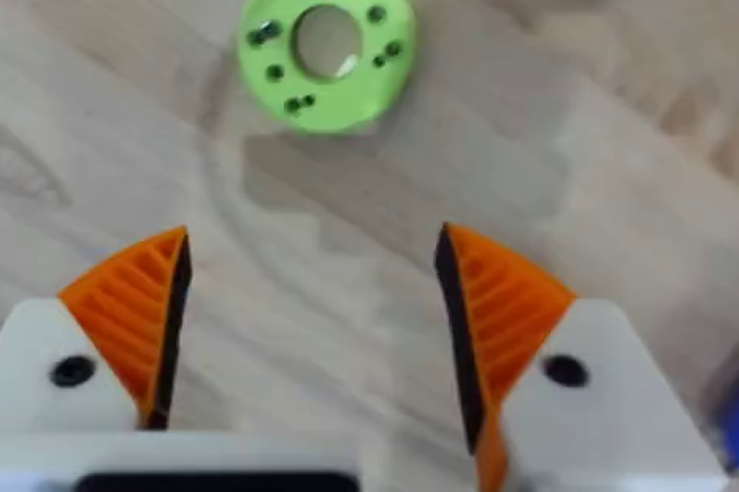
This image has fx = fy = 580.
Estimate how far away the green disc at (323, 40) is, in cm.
29.0
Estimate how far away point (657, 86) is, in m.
0.299
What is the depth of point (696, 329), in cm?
34.7
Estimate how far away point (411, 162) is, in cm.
32.7
